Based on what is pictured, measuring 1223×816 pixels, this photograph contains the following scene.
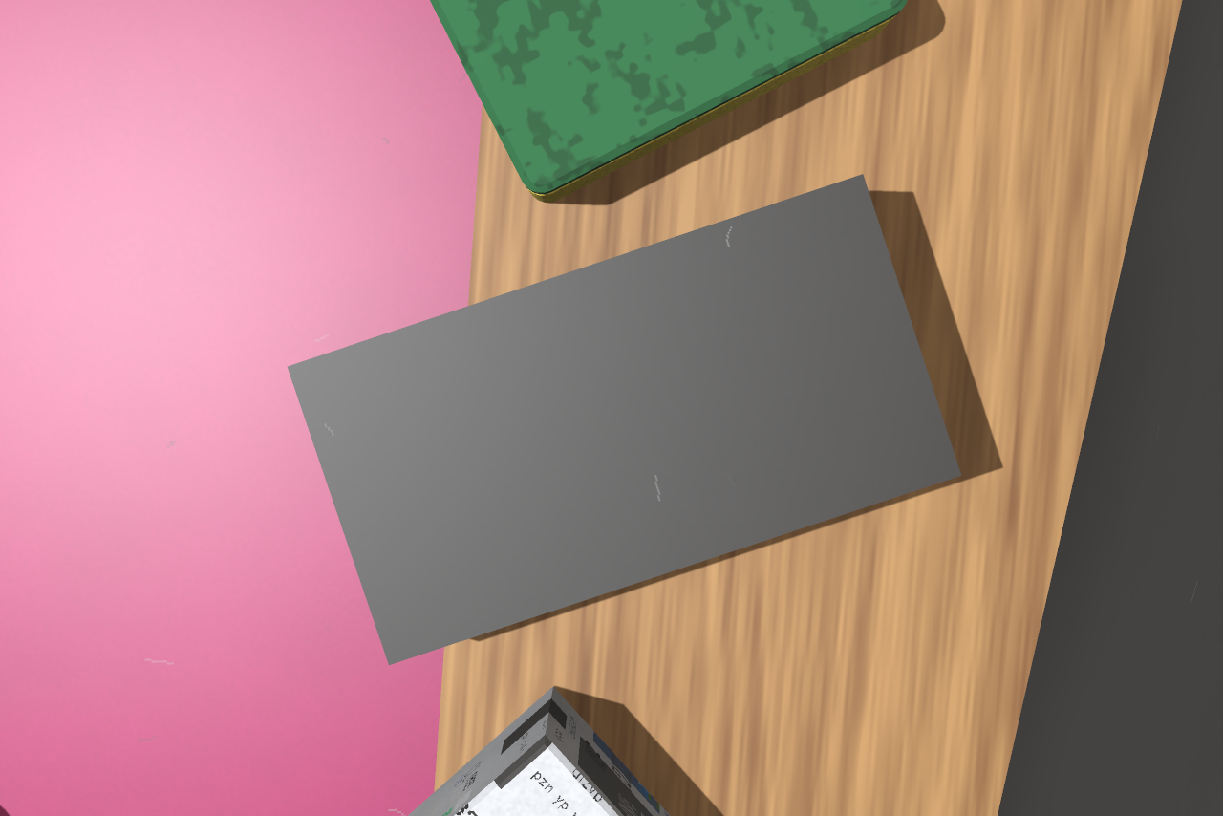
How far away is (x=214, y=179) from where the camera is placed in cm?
31.6

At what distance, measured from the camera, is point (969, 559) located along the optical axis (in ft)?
1.037

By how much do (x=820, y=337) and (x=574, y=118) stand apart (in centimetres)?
4.4

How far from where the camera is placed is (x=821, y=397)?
279 mm

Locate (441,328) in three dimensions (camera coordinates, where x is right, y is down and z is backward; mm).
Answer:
(-22, -11, -279)

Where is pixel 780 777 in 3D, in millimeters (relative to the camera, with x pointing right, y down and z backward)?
(25, 55, -318)

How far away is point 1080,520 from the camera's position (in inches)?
12.05

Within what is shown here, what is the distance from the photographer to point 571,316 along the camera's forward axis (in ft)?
0.914

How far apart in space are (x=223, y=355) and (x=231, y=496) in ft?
0.069

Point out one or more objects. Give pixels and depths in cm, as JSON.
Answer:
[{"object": "block", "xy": [625, 419], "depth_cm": 27.9}]

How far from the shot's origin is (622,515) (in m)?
0.280

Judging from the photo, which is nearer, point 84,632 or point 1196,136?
point 1196,136

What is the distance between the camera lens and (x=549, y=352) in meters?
0.279

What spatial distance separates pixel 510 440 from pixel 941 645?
0.261 ft

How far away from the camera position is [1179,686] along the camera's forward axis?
0.242 m

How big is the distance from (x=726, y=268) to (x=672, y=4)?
3.7cm
